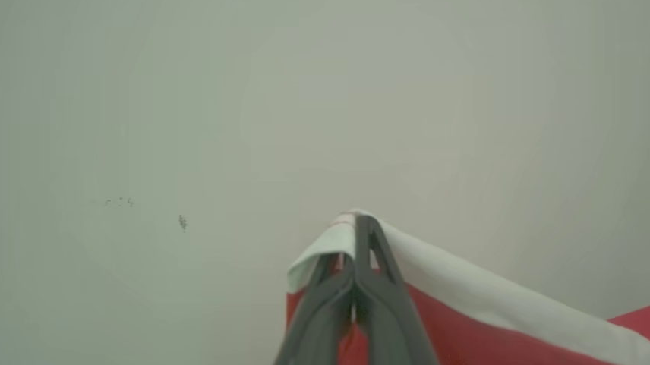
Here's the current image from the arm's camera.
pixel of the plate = Not found.
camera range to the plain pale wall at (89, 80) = 22 cm.
